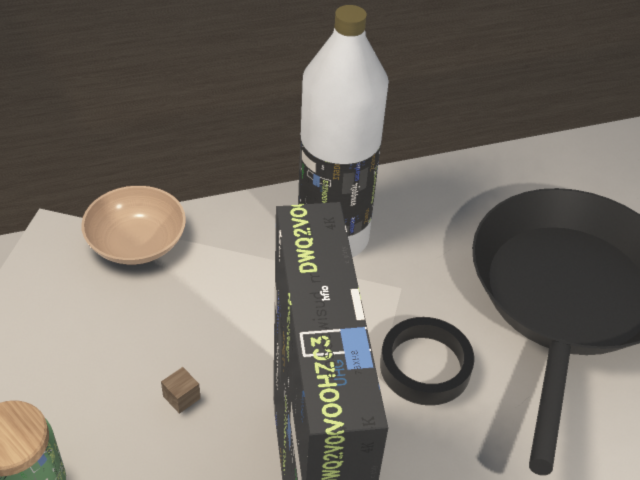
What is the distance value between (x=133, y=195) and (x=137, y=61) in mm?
1639

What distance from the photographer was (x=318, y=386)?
2.070ft

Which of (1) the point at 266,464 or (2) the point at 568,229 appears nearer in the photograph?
(1) the point at 266,464

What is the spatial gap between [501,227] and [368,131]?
0.248 metres

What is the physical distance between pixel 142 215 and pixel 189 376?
25.8 centimetres

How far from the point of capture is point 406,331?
3.301 feet

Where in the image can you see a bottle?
(343, 125)

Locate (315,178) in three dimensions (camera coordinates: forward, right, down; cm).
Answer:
(101.0, -0.5, -6.7)

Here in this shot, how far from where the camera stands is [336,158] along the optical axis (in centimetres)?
97.7

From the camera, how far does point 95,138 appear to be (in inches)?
95.83

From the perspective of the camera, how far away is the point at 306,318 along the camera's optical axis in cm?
67.0

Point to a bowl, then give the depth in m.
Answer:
(133,224), 1.115 m

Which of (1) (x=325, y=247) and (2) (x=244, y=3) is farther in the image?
(2) (x=244, y=3)

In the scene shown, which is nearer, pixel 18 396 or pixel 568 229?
pixel 18 396

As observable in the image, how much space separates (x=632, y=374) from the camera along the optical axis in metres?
1.004

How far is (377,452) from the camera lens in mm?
635

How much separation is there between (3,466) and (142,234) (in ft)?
1.233

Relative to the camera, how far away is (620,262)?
1109mm

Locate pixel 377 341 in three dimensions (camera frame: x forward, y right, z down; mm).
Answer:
(1019, 63, 111)
